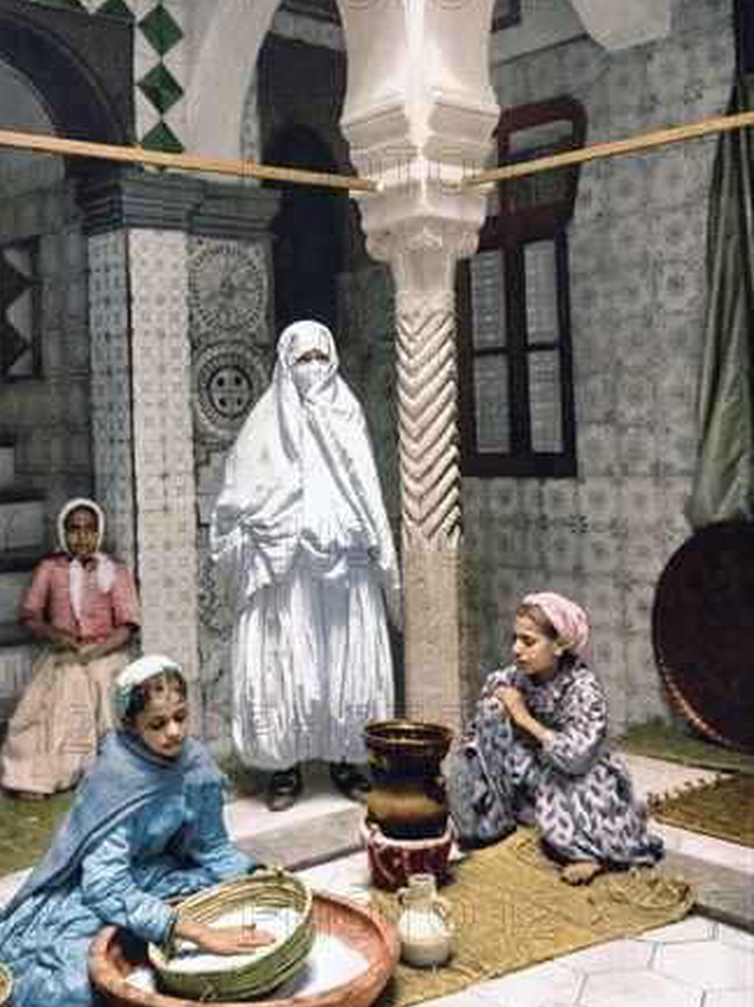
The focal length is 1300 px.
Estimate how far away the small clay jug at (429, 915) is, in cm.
392.4
